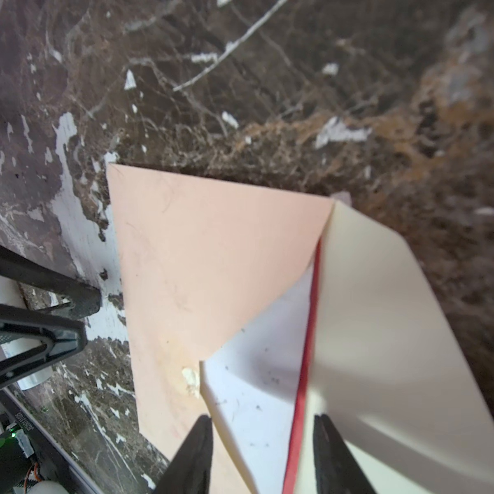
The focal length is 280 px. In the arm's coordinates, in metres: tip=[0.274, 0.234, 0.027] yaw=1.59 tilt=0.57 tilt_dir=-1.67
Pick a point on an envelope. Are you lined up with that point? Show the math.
Envelope: pixel (286, 321)
Going straight down, the gripper lands at: (275, 380)
Offset right in the picture: about 0.002 m
Offset up in the picture: about 0.024 m
Picture right, in the arm's axes = (cos(yaw), sin(yaw)) = (cos(1.59), sin(1.59)) = (-0.019, 1.000)
Picture up, in the arm's axes = (-sin(yaw), cos(yaw)) = (-1.000, -0.019)
Move = offset right * picture right + offset up * picture up = 0.002 * (-0.019, 1.000) + 0.024 * (-1.000, -0.019) = (-0.024, 0.002) m
New position = tip + move = (0.274, 0.234) + (-0.024, 0.002) = (0.250, 0.236) m
Distance to move = sqrt((-0.024)^2 + 0.002^2) = 0.024 m
Lined up (within 0.02 m)? 0.024 >= 0.02, so no
